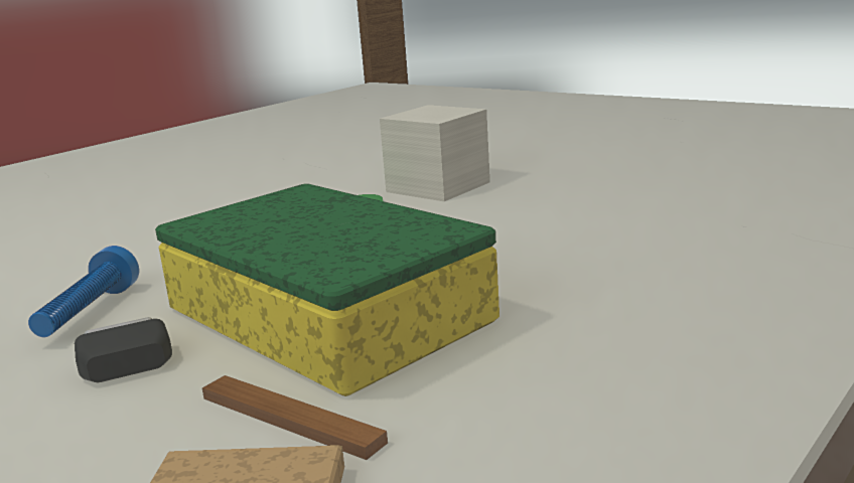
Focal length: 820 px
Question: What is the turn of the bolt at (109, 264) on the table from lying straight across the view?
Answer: 83 deg

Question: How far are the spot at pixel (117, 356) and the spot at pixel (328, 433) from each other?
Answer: 86 millimetres

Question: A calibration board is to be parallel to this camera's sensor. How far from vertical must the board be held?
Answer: 19 deg

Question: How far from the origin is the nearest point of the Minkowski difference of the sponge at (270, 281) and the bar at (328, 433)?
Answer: 11 millimetres

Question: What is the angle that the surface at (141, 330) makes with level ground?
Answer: 1 deg

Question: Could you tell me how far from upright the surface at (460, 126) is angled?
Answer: 0 deg

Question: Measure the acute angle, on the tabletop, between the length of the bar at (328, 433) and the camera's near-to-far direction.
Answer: 53 deg

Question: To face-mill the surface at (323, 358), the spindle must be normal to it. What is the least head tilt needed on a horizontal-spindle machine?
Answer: 0 deg

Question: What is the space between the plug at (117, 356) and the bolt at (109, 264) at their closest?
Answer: 15 millimetres

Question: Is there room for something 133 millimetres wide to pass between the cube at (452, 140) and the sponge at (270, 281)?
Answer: no

